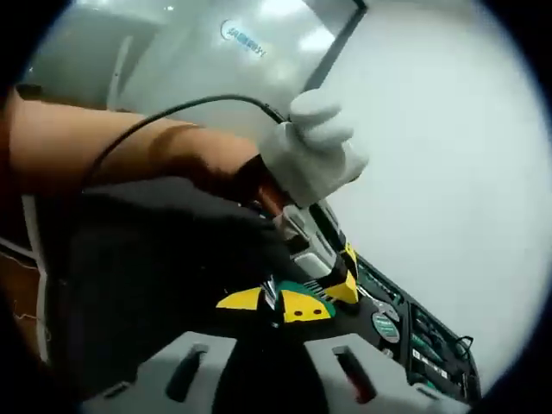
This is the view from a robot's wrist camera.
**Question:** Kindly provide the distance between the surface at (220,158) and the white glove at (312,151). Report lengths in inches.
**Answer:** 3.0 inches

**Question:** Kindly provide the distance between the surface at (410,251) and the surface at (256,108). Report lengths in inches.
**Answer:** 32.6 inches

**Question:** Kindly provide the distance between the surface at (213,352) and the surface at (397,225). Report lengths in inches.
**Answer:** 24.6 inches

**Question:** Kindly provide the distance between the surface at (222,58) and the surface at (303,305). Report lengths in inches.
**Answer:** 30.9 inches

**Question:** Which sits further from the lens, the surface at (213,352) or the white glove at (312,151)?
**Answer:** the white glove at (312,151)

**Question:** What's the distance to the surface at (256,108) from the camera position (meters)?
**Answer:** 0.729 meters

